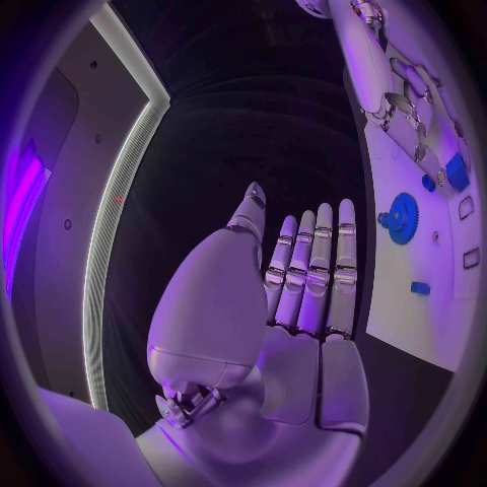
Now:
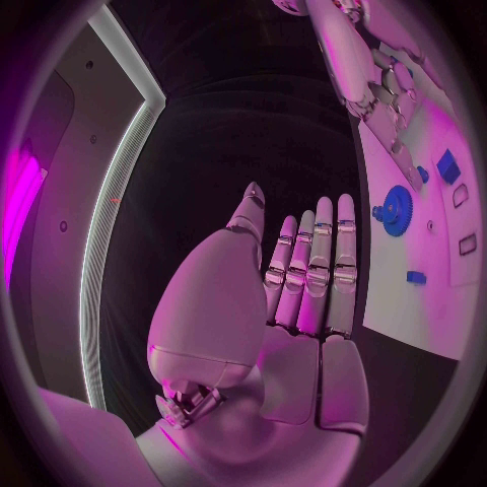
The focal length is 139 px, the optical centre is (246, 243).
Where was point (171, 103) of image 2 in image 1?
[176, 104]
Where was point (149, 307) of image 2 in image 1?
[152, 307]
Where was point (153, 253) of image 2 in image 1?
[156, 252]
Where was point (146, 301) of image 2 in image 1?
[149, 301]
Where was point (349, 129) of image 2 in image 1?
[355, 131]
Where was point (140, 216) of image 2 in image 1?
[144, 216]
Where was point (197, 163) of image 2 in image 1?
[201, 164]
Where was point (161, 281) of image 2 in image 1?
[164, 281]
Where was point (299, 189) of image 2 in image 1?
[304, 191]
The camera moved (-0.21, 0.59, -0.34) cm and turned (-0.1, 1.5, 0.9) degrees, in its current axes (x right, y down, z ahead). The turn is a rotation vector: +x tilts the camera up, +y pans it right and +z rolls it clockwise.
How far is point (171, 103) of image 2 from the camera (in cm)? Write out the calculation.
Match in image 1: (176, 104)
Lens distortion: too large to triangulate
Depth ~ 97.6 cm
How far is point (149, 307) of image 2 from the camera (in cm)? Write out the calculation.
Match in image 1: (152, 307)
Lens distortion: too large to triangulate
Depth ~ 59.9 cm
